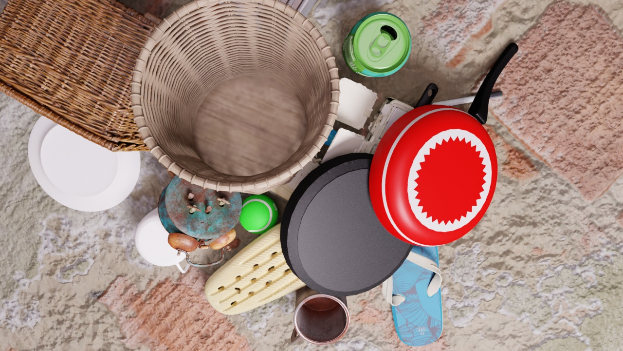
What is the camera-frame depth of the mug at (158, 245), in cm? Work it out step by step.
Opposite edges: (147, 214), (183, 273)
Physical span across the line of sight: about 11.7 cm
Span in pixels = sqrt((183 - 147)^2 + (273 - 214)^2) = 69 px
Focal length: about 450 px
Depth = focal length * physical span / span in pixels = 450 * 11.7 / 69 = 76.3 cm
